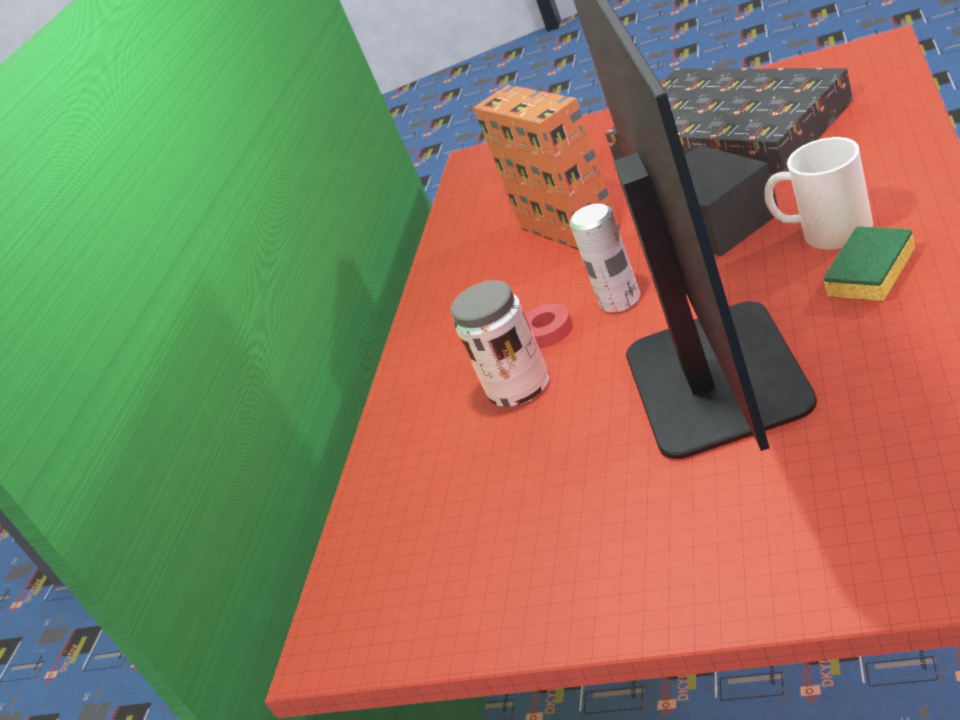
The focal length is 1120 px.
1. The sponge near [869, 263] from the can near [605, 258], distance? Tell me briefly.
1.0 feet
2. The point at [610, 137] and the can near [605, 258]: which is further from the camera? Answer in a sentence.
The point at [610, 137] is the more distant one.
3. depth of the monitor near [682, 268]
Tell me briefly.
3.5 feet from the camera.
4. camera to the point at [607, 256] longer than camera to the point at [503, 580]?
yes
5. The sponge near [869, 263] is how far from the camera? Tell me briefly.
About 4.1 feet.
